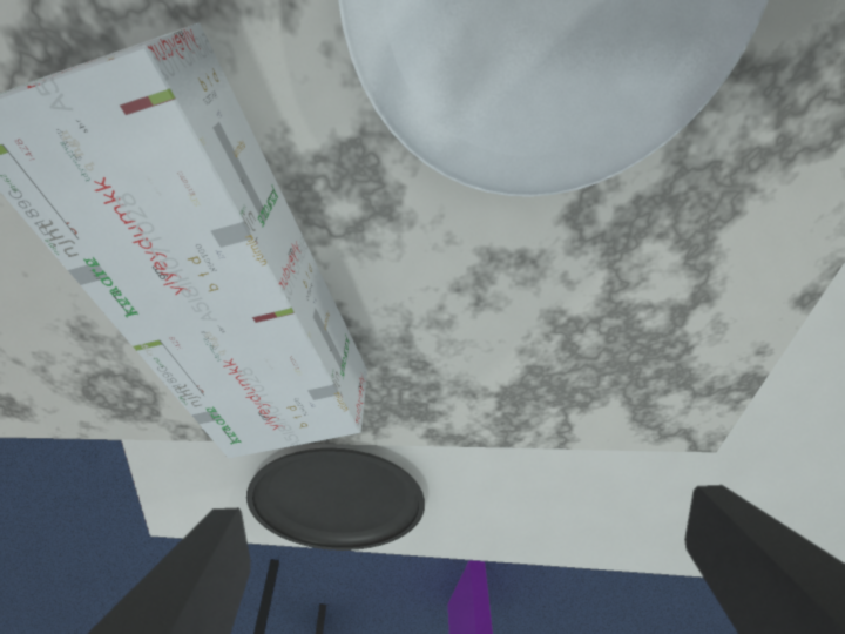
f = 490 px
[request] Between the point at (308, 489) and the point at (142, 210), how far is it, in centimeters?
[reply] 26
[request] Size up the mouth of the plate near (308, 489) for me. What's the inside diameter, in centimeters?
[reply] 13
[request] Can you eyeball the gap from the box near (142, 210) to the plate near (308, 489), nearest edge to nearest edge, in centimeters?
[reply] 5
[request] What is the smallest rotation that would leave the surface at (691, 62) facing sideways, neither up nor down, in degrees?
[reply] 70
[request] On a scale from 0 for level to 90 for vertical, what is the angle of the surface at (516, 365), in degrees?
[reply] 0
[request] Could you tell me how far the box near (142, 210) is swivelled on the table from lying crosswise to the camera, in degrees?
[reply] 74
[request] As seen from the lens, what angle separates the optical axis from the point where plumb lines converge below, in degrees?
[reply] 38
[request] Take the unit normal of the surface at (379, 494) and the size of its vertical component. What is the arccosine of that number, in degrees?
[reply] 0
